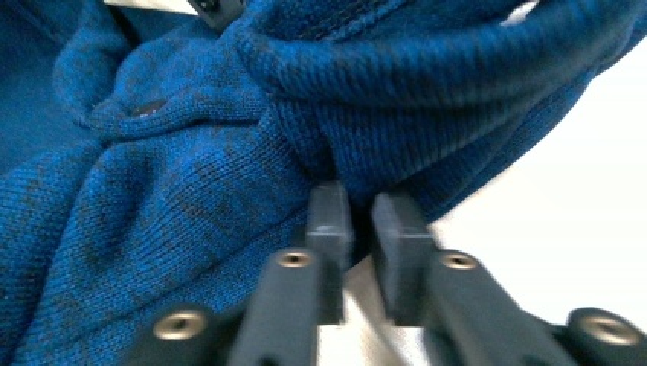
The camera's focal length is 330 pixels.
Q1. Which one is farther, camera-wise: pixel x=391, y=28 or pixel x=632, y=202?
A1. pixel x=632, y=202

Q2. Is pixel x=293, y=44 nearer than 0.057 m to the camera or not? True or false?
A2. false

Q3. Give me the range from the camera to pixel x=405, y=314.
A3. 0.08 m

Q4. nearer the camera? pixel x=402, y=247 or pixel x=478, y=238
A4. pixel x=402, y=247

Q5. Compute the depth of pixel x=20, y=325 in camera coordinates.
A5. 0.09 m

Q6. Next, the distance between pixel x=405, y=314 and pixel x=391, y=28.
A6. 0.07 m

